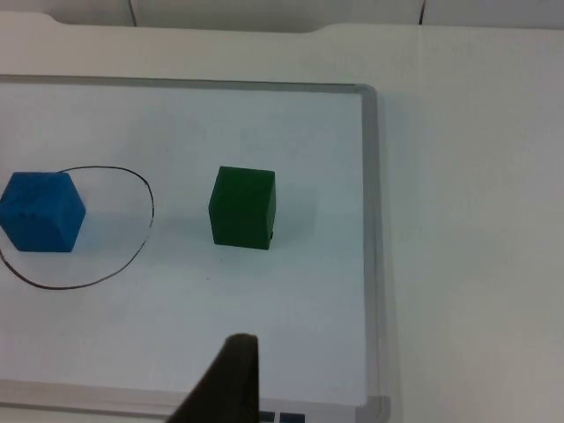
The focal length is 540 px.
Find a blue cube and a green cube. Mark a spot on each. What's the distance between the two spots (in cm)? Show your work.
Blue cube: at (41, 207), depth ≈ 44.2 cm
Green cube: at (241, 207), depth ≈ 43.7 cm
Offset in the image plane ≈ 16.3 cm
Depth offset = 44.2 - 43.7 = 0.5 cm
Straight-line distance = √(offset in the image plane² + depth offset²) = √(16.3² + 0.5²) = 16.3 cm
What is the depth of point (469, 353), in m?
0.406
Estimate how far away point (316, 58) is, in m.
0.662
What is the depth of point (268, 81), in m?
0.636
